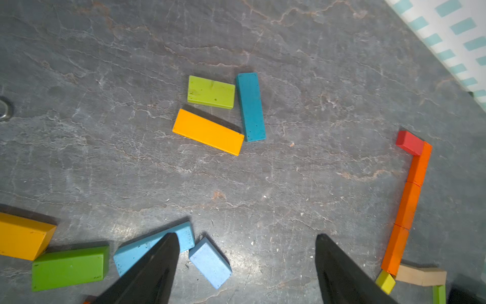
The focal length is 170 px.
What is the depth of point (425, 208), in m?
0.395
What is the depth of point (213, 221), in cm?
24.3
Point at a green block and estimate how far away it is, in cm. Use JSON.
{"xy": [71, 267], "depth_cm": 18.3}
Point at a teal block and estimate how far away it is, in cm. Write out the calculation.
Position in the image: (247, 79)
Endpoints: (240, 108), (261, 105)
Size in pixels = √((261 - 240)² + (108 - 105)²) = 21 px
True size ≈ 3.1 cm
Distance = focal length × true size / size in pixels = 170 × 3.1 / 21 = 25.1 cm
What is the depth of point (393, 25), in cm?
34.6
